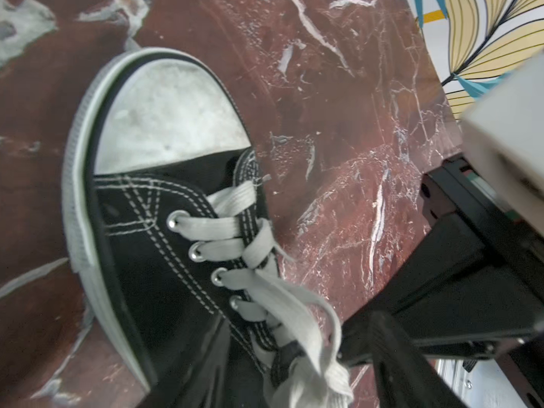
the scuffed white toe cap at (x=173, y=120) left/right of gripper: Left.
the shoe at (x=173, y=247) left/right of gripper: Left.
Up/down to aim the fingers at the scuffed white toe cap at (x=173, y=120) (camera frame): Up.
the scuffed white toe cap at (x=173, y=120) approach depth from the gripper tips: 4.9cm.
fingertip plane to the shoe at (x=173, y=247): 2.7cm.
